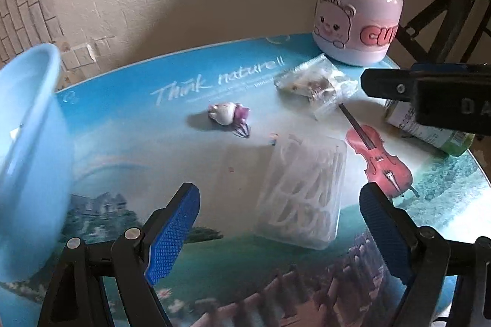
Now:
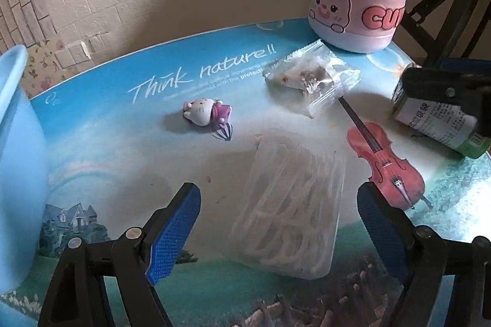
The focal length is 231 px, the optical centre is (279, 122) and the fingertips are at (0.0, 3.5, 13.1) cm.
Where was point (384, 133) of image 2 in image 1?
[377, 134]
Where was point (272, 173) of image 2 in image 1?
[286, 164]
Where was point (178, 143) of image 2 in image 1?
[203, 139]
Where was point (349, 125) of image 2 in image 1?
[348, 127]
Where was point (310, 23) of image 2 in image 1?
[314, 38]
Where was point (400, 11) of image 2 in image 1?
[394, 29]
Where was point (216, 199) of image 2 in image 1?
[238, 186]
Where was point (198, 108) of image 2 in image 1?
[222, 110]
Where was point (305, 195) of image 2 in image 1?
[314, 181]
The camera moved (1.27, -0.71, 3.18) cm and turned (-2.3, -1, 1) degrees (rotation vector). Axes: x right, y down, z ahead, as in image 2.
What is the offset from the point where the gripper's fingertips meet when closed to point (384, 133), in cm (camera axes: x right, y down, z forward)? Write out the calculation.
In image 1: (377, 134)
Lens distortion: small
With the camera's turn undone = (377, 134) rotated by (2.3, 1, -1) degrees = (382, 123)
Disparity in y = 123 − 133 = -10 px
Pixels from centre = 123 − 122 = 1 px
Depth = (focal length × move down − pixels from centre × move ahead) ÷ disparity = (231 × (-0.71) − 1 × 3.18) ÷ (-10) = (-164.01 − 3.18) ÷ (-10) = -167.19 ÷ (-10) = 16.7 cm
Right of the camera ≈ 8.2 cm
Down from the camera ≈ 0.9 cm
Offset = (right, down, depth) − fingertips = (8.2, 0.9, 16.7) − (0.0, 3.5, 13.1) = (8.2, -2.6, 3.6) cm
Would closing now pinch that exact spot? no
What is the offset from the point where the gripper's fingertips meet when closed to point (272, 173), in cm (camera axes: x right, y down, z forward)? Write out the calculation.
In image 1: (286, 164)
Lens distortion: small
With the camera's turn undone = (286, 164) rotated by (2.3, 1, -1) degrees = (291, 154)
Disparity in x = 291 − 272 = 19 px
Pixels from centre = 291 − 279 = 12 px
Depth = (focal length × move right − pixels from centre × move ahead) ÷ disparity = (231 × 1.27 − 12 × 3.18) ÷ 19 = (293.37 − 38.16) ÷ 19 = 255.21 ÷ 19 = 13.4 cm
Right of the camera = (x − centre x) × depth ÷ focal length = (272 − 279) × 13.4 ÷ 231 = -0.4 cm
Down from the camera = (y − centre y) × depth ÷ focal length = (173 − 122) × 13.4 ÷ 231 = 3.0 cm
Offset = (right, down, depth) − fingertips = (-0.4, 3.0, 13.4) − (0.0, 3.5, 13.1) = (-0.4, -0.5, 0.3) cm
Would closing now pinch that exact spot? yes
